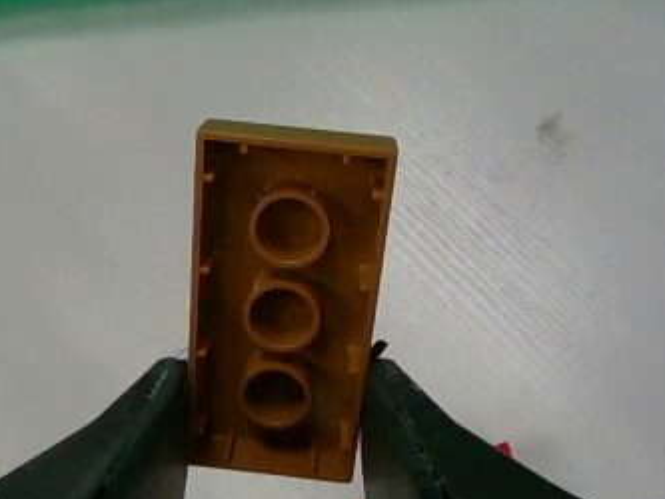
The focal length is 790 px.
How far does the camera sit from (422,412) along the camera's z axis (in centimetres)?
11.1

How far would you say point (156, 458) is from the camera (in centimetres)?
10.8

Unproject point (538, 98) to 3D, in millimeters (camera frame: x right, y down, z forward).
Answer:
(89, -66, 351)

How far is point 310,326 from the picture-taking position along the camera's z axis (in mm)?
134

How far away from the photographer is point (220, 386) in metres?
0.141

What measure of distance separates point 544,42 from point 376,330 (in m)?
0.150

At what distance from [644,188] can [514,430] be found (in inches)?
4.42

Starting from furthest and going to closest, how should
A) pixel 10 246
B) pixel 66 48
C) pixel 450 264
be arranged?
pixel 66 48
pixel 10 246
pixel 450 264

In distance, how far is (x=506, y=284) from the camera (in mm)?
328

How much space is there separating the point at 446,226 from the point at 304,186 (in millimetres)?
218

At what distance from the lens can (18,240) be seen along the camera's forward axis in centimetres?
37.7

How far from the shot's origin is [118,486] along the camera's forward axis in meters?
0.084

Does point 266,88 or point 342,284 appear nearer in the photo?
point 342,284

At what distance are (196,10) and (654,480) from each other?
0.298 metres

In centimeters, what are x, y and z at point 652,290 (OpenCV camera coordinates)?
(12.5, 1.6, 31.7)

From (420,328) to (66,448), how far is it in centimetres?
24.1

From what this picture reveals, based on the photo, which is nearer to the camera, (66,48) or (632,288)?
(632,288)

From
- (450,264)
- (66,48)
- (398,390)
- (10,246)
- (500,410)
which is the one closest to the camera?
(398,390)

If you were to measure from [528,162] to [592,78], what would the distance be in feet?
0.155

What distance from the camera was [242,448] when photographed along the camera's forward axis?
14.4 centimetres

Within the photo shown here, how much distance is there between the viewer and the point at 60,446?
3.74 inches

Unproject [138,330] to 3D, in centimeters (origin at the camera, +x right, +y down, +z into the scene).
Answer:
(-8.8, 3.7, 35.1)

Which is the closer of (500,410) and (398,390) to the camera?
(398,390)
